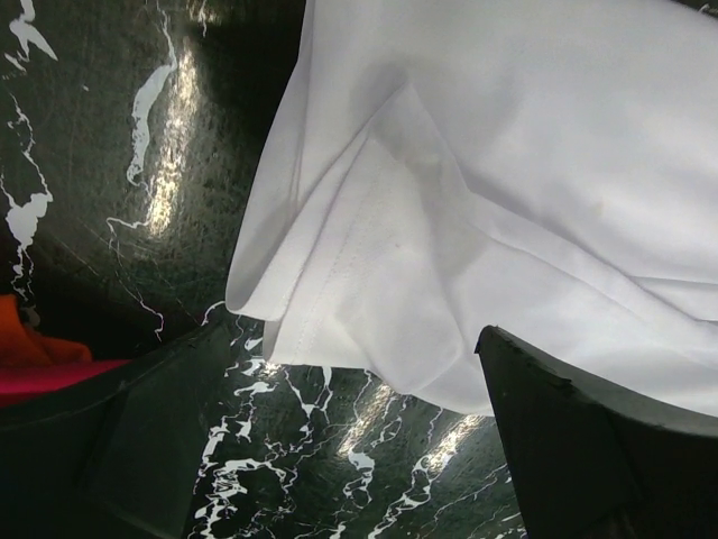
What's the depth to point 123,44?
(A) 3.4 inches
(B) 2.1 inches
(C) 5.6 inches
C
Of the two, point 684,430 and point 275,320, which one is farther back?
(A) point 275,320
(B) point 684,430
A
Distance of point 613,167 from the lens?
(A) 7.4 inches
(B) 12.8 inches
A
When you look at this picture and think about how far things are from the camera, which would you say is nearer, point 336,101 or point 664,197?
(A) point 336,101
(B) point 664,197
A
